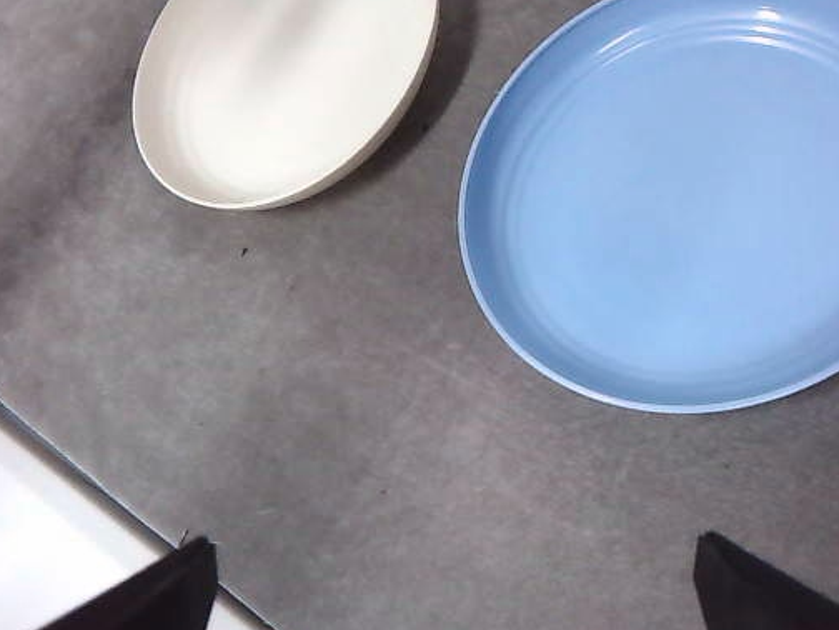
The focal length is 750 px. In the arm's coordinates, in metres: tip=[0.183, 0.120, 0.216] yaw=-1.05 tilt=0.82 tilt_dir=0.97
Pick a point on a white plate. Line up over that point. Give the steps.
White plate: pixel (285, 82)
Spot straight below the gripper: (666, 618)
Offset right in the image ≈ -0.188 m
Offset up in the image ≈ 0.298 m
Image right, in the arm's axes = (cos(yaw), sin(yaw)) = (cos(-1.05), sin(-1.05)) = (0.498, -0.867)
Image up, in the arm's axes = (-sin(yaw), cos(yaw)) = (0.867, 0.498)
Move = offset right × image right + offset up × image up = -0.188 × (0.498, -0.867) + 0.298 × (0.867, 0.498) = (0.165, 0.311) m
New position = tip + move = (0.183, 0.120) + (0.165, 0.311) = (0.348, 0.431) m
Distance to move = √(0.165² + 0.311²) = 0.352 m
Lined up before moving (within 0.02 m)? 0.352 ≥ 0.02, so no
